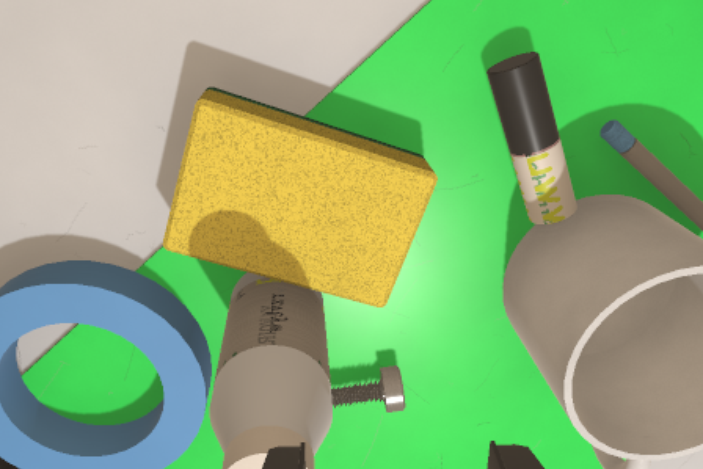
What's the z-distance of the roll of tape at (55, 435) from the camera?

Roughly 32 cm

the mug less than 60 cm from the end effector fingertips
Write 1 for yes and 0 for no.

1

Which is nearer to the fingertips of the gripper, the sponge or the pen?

The sponge

